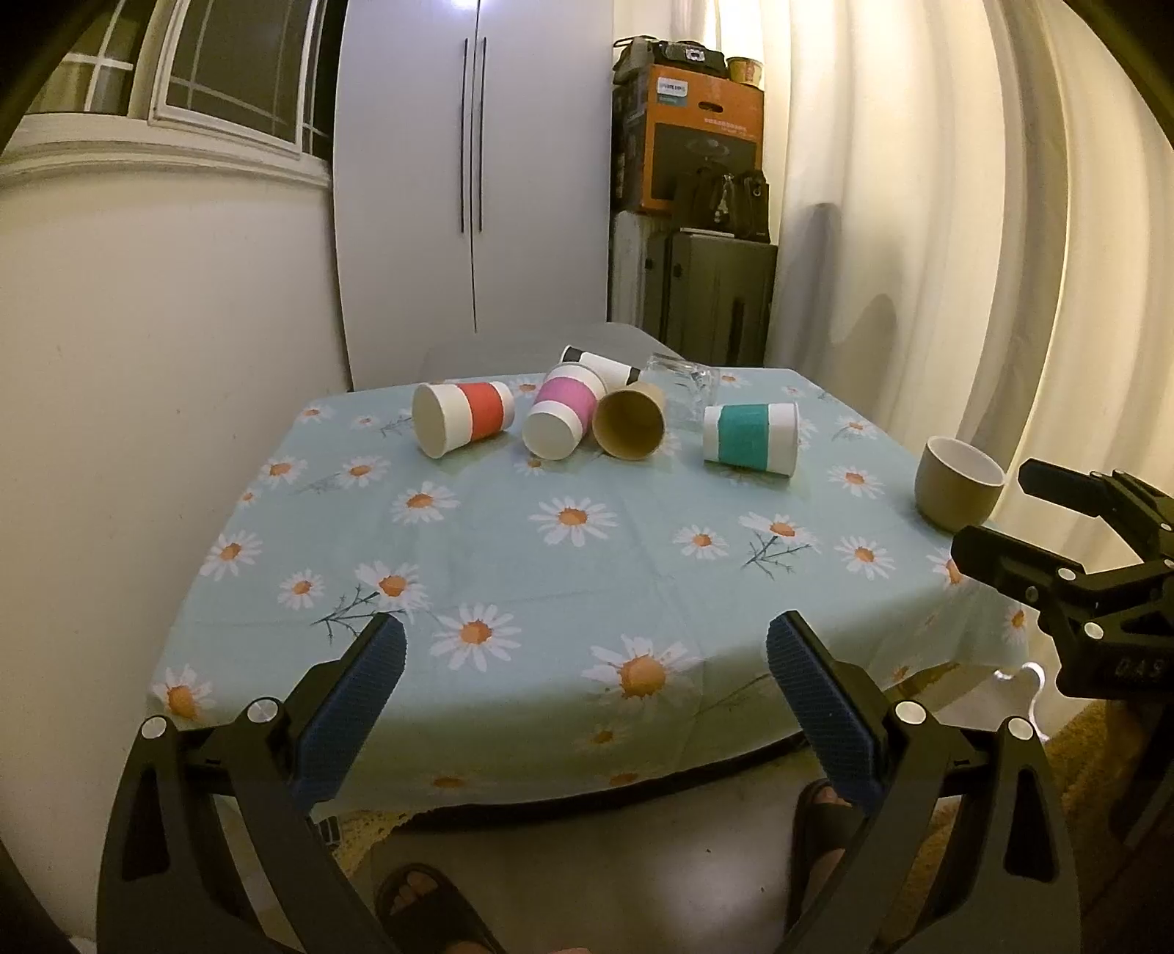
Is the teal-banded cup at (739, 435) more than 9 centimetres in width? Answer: no
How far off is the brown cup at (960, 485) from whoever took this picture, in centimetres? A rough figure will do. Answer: Somewhere near 31 centimetres.
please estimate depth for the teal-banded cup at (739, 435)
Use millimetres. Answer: 403 millimetres from the camera.
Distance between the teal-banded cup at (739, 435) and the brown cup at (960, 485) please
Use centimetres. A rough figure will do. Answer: Around 22 centimetres, point to point.
